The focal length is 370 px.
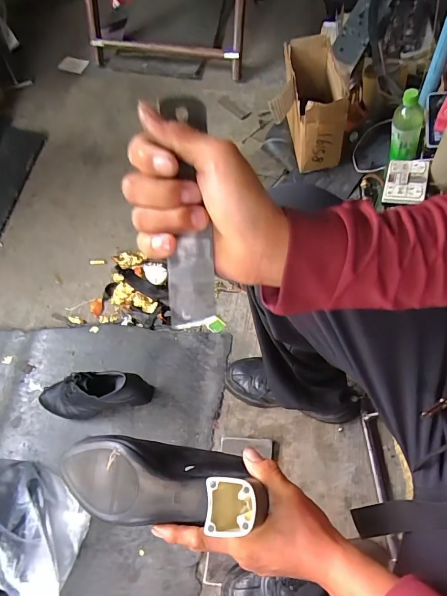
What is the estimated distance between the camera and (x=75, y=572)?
0.624 m

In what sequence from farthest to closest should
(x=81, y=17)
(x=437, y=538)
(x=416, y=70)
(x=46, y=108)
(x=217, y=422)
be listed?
(x=46, y=108) → (x=81, y=17) → (x=416, y=70) → (x=217, y=422) → (x=437, y=538)

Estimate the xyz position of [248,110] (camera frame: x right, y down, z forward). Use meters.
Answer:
(0.080, -0.485, 1.041)

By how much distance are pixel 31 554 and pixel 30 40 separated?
1.203 m

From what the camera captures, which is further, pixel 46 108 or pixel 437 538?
pixel 46 108

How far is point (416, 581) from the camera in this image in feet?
0.858

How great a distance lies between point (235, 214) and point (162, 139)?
66 mm

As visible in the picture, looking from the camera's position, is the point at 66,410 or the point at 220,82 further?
the point at 220,82

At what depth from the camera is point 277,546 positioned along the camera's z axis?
30.9 centimetres

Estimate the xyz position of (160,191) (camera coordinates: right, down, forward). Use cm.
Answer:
(-3.9, -6.9, 26.7)

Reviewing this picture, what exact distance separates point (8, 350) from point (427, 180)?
0.915 meters

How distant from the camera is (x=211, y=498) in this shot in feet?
1.048

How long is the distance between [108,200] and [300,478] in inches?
33.37

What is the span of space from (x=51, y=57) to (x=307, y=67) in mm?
739

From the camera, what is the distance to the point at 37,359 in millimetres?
832

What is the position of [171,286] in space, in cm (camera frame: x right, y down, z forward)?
(-3.5, -0.6, 28.8)

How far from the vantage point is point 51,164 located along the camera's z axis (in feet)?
3.558

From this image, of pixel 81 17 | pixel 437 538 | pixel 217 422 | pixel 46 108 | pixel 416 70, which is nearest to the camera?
pixel 437 538

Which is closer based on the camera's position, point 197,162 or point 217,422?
point 197,162

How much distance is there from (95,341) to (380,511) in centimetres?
66.5

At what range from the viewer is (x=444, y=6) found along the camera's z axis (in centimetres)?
76.3

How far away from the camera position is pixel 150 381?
0.789m

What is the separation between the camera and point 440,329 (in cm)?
34.5
